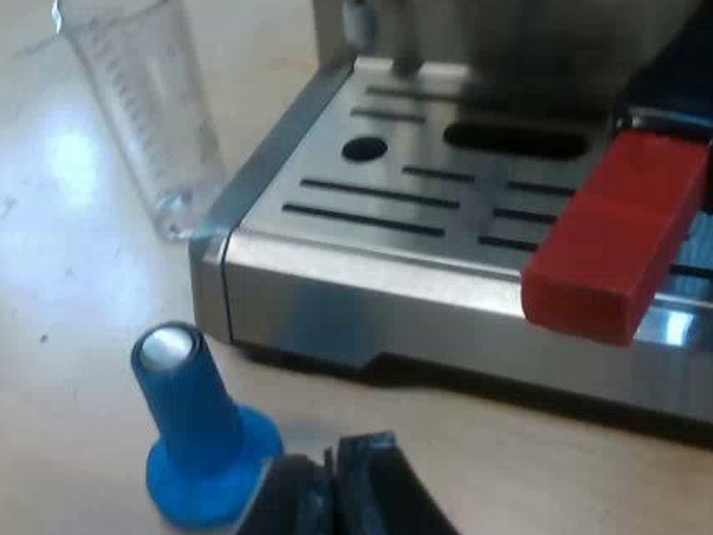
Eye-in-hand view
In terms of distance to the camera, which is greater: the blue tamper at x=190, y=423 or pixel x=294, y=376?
pixel x=294, y=376
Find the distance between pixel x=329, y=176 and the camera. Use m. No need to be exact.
0.40
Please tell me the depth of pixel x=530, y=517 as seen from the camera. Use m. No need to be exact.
0.34
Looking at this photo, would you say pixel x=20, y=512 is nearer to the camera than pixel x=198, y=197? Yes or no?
yes
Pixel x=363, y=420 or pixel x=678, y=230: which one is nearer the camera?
pixel x=678, y=230
